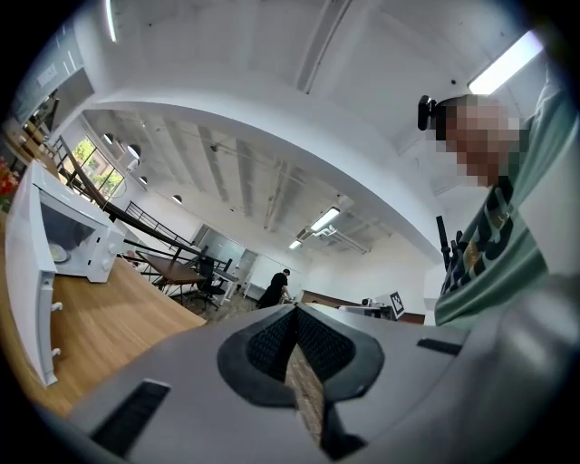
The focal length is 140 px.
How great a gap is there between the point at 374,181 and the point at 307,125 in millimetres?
854

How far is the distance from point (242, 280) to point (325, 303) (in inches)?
146.10

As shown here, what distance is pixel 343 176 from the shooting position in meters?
1.054

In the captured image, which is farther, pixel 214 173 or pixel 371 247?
pixel 214 173

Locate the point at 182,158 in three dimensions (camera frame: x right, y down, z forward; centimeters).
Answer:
(-392.7, -279.8, 381.1)

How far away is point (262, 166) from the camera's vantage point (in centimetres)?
333.2

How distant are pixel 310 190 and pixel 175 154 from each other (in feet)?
17.282

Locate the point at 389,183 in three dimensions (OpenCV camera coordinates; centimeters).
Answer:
(102.2, -54.1, 120.4)

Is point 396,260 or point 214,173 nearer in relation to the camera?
point 396,260

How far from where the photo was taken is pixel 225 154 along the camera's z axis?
346.4 centimetres

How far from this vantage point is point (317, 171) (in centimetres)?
112.9

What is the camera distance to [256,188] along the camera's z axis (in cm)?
438.4

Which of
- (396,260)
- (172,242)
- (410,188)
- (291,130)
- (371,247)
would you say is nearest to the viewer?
(291,130)

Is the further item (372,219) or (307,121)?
(372,219)

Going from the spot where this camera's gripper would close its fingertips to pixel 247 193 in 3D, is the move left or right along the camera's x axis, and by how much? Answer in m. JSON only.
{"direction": "left", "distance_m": 1.611}

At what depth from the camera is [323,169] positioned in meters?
1.089

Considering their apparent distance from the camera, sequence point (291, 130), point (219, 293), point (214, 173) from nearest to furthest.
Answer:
point (291, 130) → point (219, 293) → point (214, 173)

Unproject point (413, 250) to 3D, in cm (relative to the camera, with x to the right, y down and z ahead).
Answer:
(223.1, 28.0, 200.6)

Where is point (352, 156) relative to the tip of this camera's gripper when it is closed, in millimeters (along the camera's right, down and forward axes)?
(577, -814, 1040)

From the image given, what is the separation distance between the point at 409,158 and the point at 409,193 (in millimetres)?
679

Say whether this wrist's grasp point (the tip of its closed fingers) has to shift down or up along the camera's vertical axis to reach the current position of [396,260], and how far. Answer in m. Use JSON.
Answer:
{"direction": "down", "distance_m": 0.446}

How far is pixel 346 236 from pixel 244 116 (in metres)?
3.078

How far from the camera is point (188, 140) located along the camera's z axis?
3.258 metres

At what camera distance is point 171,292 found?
6.293 ft

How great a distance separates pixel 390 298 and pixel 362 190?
1.065m

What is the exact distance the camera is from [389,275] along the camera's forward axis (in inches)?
90.57

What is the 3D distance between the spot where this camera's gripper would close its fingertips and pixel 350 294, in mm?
3653
